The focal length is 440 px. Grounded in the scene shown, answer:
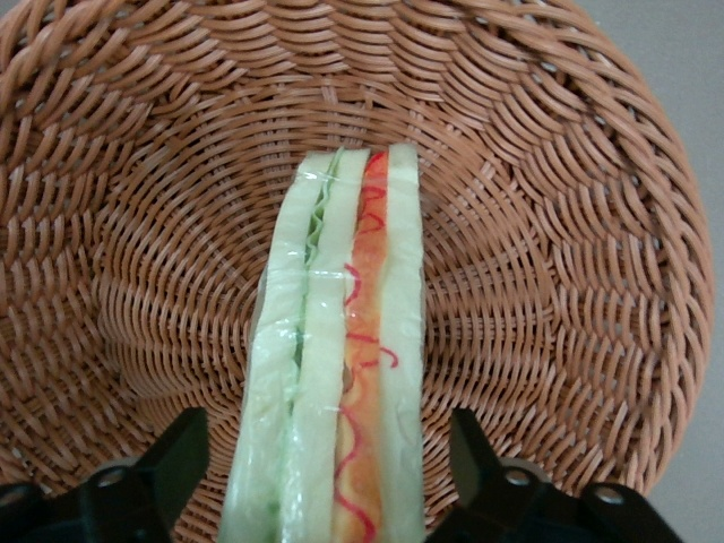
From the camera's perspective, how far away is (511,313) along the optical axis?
0.653 ft

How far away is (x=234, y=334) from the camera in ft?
0.689

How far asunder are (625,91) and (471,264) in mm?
86

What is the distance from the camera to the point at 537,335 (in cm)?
19.8

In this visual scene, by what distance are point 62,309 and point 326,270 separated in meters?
0.142

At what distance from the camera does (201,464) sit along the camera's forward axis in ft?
0.475

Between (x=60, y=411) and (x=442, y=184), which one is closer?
(x=442, y=184)

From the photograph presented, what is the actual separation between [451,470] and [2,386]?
0.188m

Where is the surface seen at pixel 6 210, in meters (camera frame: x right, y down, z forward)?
(-0.138, -0.026, 0.168)

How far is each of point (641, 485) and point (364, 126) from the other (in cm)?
18.0

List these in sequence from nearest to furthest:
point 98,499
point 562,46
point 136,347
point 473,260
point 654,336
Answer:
point 98,499 → point 562,46 → point 654,336 → point 473,260 → point 136,347

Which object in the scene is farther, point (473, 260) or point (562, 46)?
point (473, 260)

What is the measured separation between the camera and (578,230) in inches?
6.78

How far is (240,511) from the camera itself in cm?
10.3

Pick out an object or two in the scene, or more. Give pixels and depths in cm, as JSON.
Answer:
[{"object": "sandwich", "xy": [339, 373], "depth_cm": 11.8}]

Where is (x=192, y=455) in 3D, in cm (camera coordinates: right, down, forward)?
(-5.4, 5.6, 13.7)

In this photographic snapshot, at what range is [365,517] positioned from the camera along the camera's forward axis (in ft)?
0.339

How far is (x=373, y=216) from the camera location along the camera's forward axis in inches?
5.89
